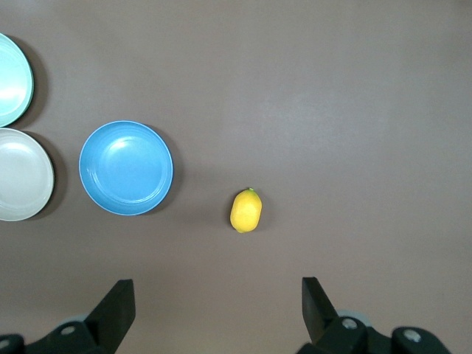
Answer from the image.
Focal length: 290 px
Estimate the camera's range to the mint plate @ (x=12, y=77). approx. 23.5 inches
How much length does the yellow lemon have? approx. 3.6 inches
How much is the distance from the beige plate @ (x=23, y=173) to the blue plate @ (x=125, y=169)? approx. 9.1 inches
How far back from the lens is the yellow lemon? approx. 21.8 inches
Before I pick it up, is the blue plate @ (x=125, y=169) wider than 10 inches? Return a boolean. false
